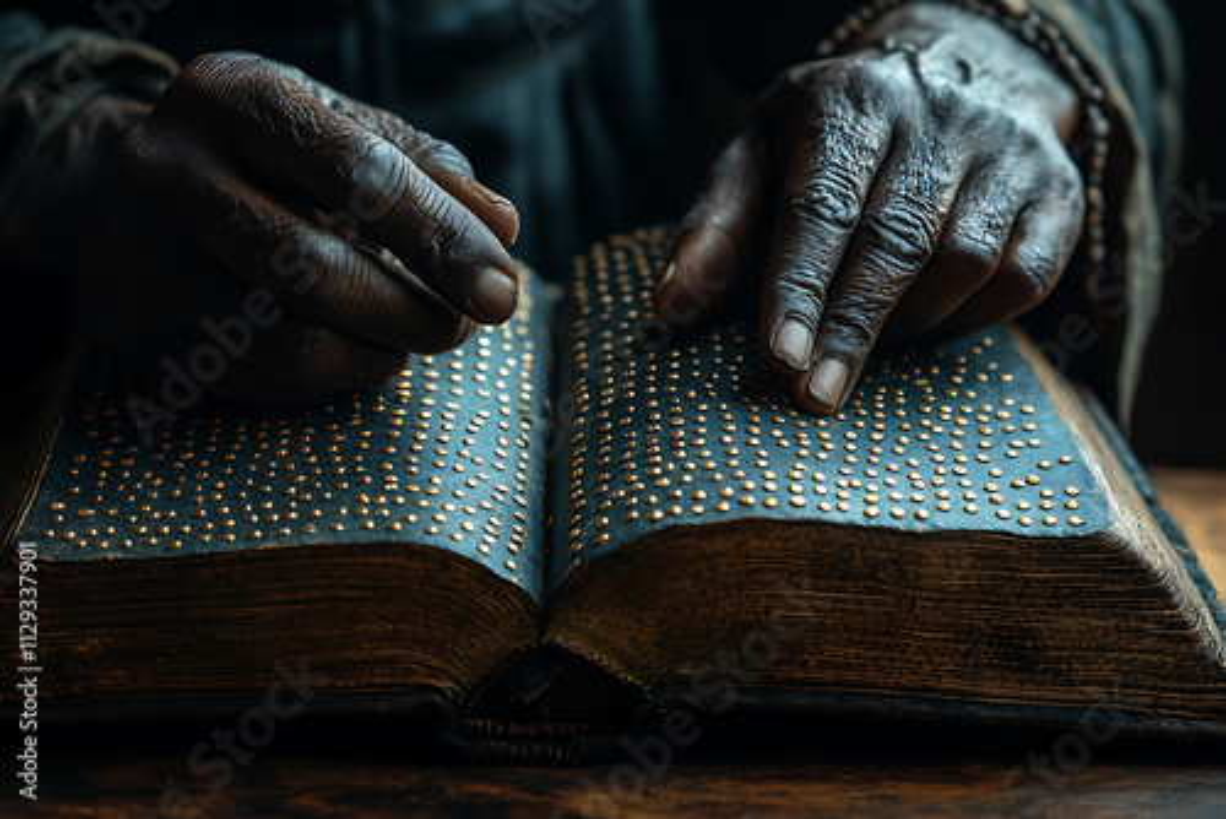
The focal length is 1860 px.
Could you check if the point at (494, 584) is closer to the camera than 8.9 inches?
no
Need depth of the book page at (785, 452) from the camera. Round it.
18 inches
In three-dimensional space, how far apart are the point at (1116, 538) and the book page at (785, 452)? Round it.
3 inches
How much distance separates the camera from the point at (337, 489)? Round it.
17 inches
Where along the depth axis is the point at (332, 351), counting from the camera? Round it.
18 inches
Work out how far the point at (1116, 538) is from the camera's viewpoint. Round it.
17 inches
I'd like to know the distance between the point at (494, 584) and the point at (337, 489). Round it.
2 inches
